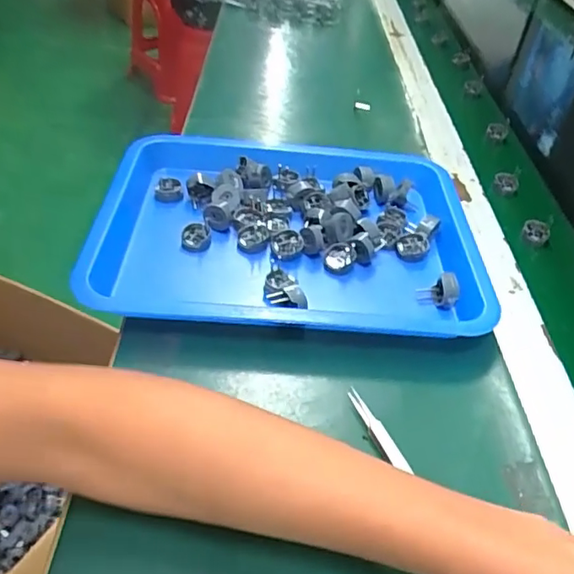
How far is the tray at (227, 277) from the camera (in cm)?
51.2
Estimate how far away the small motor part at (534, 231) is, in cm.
57.4
